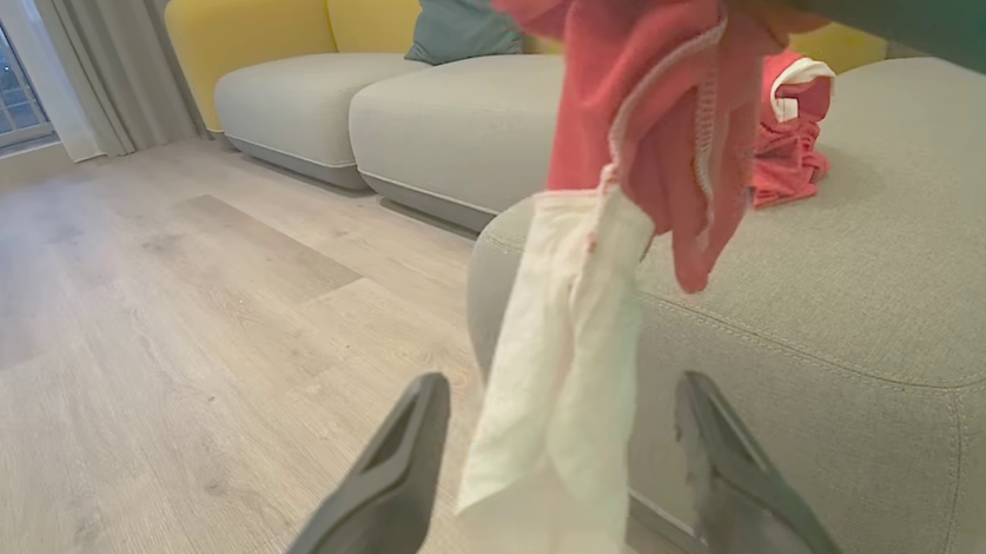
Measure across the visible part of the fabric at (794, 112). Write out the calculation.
True size ≈ 12.1 cm
Edges: (788, 201), (798, 54)
Size in pixels = sqrt((798 - 788)^2 + (201 - 54)^2) = 147 px
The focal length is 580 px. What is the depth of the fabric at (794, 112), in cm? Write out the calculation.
Depth = focal length * true size / size in pixels = 580 * 12.1 / 147 = 47.7 cm
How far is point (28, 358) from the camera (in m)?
1.17
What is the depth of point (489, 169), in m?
1.27
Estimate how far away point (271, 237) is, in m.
1.63
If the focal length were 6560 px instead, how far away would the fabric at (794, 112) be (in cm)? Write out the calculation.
Depth = focal length * true size / size in pixels = 6560 * 12.1 / 147 = 540.0 cm
